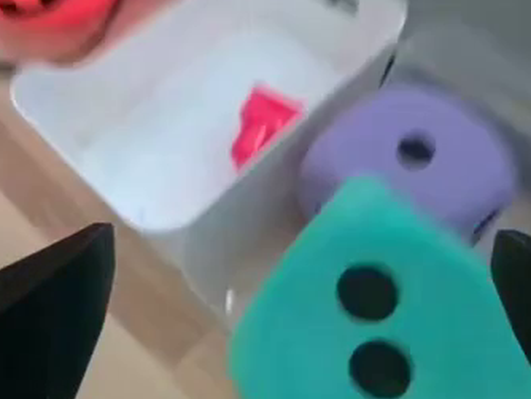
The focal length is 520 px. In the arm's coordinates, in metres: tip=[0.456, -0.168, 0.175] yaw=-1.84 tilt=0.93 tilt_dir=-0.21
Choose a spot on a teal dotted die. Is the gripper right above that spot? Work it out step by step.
Teal dotted die: at (387, 309)
Spot straight below the gripper: (308, 312)
Gap right in the picture ≈ 0.022 m
Gap up in the picture ≈ 0.000 m
Picture right, in the arm's axes = (cos(yaw), sin(yaw)) = (cos(-1.84), sin(-1.84)) = (-0.266, -0.964)
Picture up, in the arm's axes = (-sin(yaw), cos(yaw)) = (0.964, -0.266)
Move = gap right × picture right + gap up × picture up = 0.022 × (-0.266, -0.964) + 0.000 × (0.964, -0.266) = (-0.006, -0.021) m
New position = tip + move = (0.456, -0.168) + (-0.006, -0.021) = (0.450, -0.189) m
Length of the move = √((-0.006)² + (-0.021)²) = 0.022 m
Lined up (within 0.02 m)? 0.022 ≥ 0.02, so no
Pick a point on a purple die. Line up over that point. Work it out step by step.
Purple die: at (409, 166)
Spot straight below the gripper: (308, 312)
Gap right in the picture ≈ 0.049 m
Gap up in the picture ≈ 0.081 m
Picture right, in the arm's axes = (cos(yaw), sin(yaw)) = (cos(-1.84), sin(-1.84)) = (-0.266, -0.964)
Picture up, in the arm's axes = (-sin(yaw), cos(yaw)) = (0.964, -0.266)
Move = gap right × picture right + gap up × picture up = 0.049 × (-0.266, -0.964) + 0.081 × (0.964, -0.266) = (0.065, -0.069) m
New position = tip + move = (0.456, -0.168) + (0.065, -0.069) = (0.521, -0.237) m
Length of the move = √(0.065² + (-0.069)²) = 0.095 m
Lined up to begin with (within 0.02 m)? 0.095 ≥ 0.02, so no
